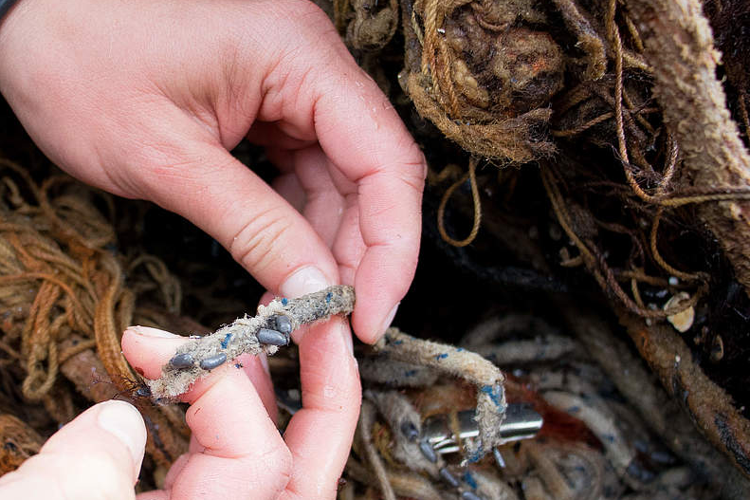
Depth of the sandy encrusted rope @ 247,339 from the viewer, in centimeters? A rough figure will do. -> 27 centimeters
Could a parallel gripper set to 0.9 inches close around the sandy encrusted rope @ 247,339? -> Yep
